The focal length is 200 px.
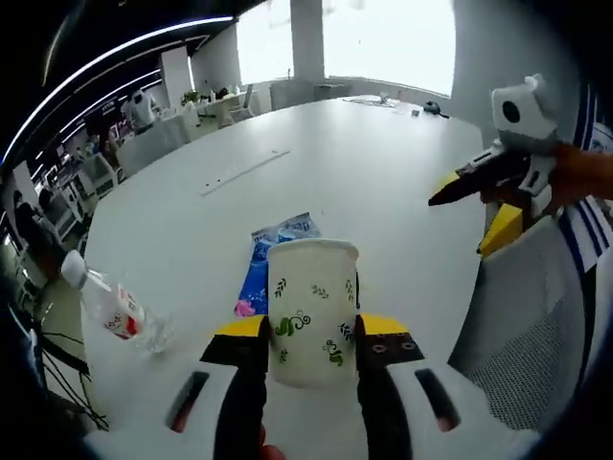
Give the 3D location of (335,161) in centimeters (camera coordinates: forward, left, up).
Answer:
(51.5, -6.1, 18.0)

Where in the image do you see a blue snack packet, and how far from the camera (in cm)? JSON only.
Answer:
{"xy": [255, 282], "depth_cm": 24.5}

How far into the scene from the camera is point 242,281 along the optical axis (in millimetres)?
270

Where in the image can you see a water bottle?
[113, 309]

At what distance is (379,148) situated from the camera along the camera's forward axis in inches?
23.01

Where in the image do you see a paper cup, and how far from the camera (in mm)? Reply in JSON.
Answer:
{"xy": [310, 311], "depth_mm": 91}

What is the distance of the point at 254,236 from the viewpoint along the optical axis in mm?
310

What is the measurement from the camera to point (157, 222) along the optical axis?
1.242 feet

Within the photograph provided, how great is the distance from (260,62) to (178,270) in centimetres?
433.9

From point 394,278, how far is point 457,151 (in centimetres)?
69.2

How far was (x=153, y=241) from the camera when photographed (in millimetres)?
334

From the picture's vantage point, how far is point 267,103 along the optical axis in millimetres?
3271

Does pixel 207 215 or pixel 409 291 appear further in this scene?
pixel 207 215

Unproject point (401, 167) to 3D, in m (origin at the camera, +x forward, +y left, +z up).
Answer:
(0.490, -0.240, 0.167)

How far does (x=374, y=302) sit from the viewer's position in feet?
0.78

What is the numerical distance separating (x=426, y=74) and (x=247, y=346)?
8.543 ft

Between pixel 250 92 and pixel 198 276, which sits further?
pixel 250 92

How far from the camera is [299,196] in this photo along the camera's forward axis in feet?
1.33

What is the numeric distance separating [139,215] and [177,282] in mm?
328

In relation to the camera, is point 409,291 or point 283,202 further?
point 283,202

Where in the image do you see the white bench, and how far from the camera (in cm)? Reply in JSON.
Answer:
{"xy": [364, 183], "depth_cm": 43.4}
